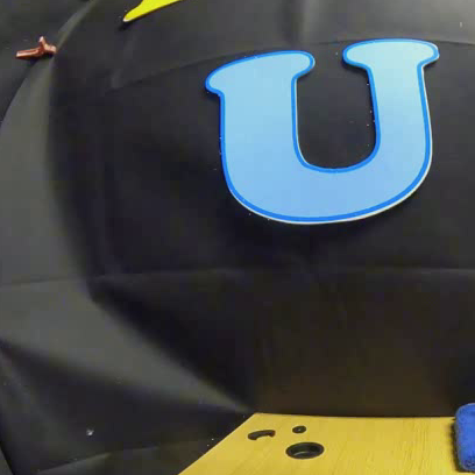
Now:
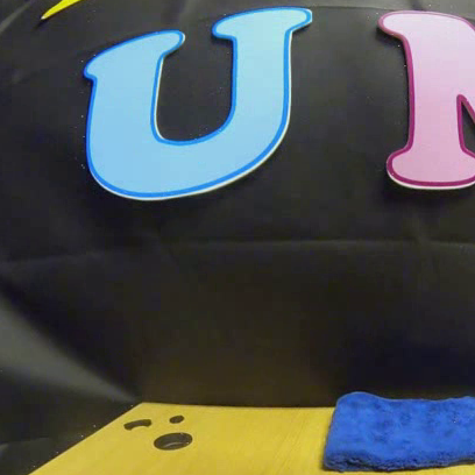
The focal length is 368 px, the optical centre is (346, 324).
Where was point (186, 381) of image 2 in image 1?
[303, 393]
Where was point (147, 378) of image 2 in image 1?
[262, 390]
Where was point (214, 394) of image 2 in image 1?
[331, 405]
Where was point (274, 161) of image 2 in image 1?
[418, 193]
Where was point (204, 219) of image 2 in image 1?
[351, 244]
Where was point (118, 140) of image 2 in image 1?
[259, 161]
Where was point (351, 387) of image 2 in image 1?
[466, 398]
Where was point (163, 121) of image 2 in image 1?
[306, 146]
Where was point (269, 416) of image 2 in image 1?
[392, 425]
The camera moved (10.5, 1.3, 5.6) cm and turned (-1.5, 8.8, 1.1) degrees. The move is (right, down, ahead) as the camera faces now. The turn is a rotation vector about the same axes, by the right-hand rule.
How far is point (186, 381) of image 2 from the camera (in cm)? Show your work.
Match in image 1: (303, 393)
Lens distortion: too large to triangulate
Depth ≈ 52.9 cm
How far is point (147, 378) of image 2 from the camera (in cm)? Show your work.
Match in image 1: (262, 390)
Lens distortion: too large to triangulate
Depth ≈ 52.9 cm
